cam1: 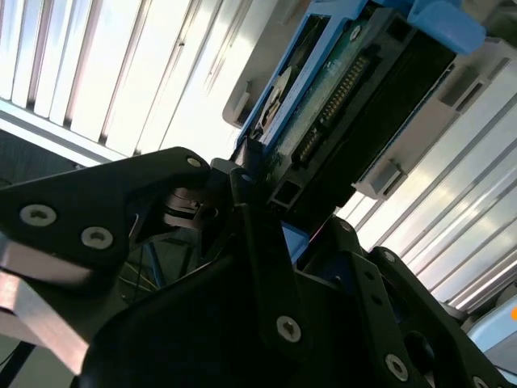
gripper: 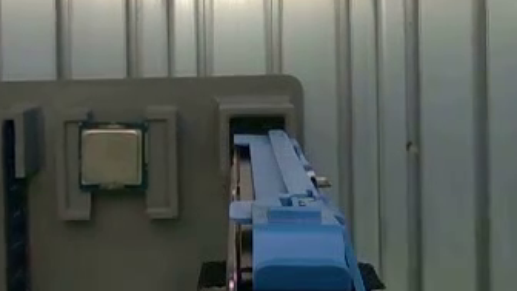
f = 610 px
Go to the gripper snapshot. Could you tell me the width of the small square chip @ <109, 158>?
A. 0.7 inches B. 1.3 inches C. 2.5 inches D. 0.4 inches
B
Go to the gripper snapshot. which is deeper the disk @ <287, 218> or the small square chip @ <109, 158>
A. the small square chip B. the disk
A
